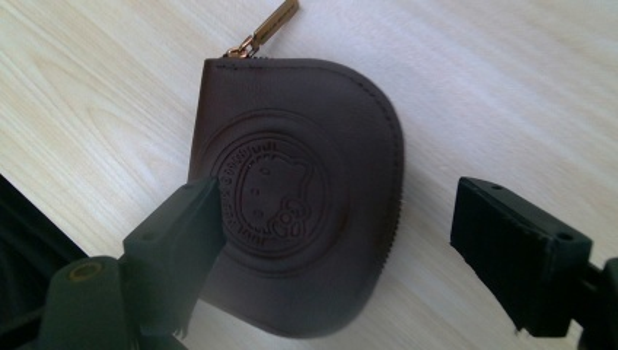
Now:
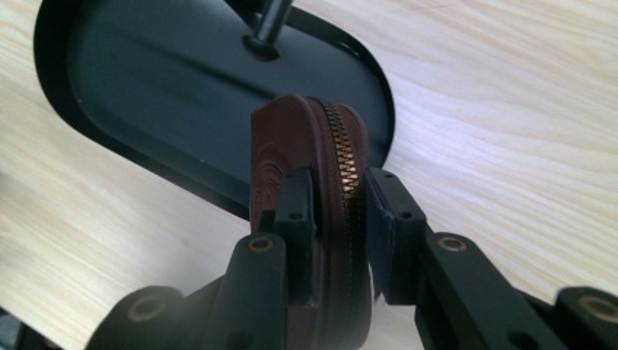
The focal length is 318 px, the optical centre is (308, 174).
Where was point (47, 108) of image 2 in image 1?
out of view
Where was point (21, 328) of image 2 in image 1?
out of view
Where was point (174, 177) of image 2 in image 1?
out of view
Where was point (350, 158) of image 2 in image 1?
moved
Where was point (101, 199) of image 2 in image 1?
out of view
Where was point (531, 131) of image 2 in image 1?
out of view
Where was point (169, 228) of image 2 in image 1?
out of view
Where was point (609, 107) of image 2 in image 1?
out of view
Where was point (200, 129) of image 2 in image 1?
out of view
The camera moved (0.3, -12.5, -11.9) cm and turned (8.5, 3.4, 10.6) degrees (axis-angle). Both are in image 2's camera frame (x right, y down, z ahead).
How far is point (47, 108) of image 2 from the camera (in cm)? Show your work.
Match in image 1: out of view, so can't triangulate
Depth by eye ≈ 28.6 cm
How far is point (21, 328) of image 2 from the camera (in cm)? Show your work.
Match in image 1: out of view, so can't triangulate
Depth by eye ≈ 30.9 cm
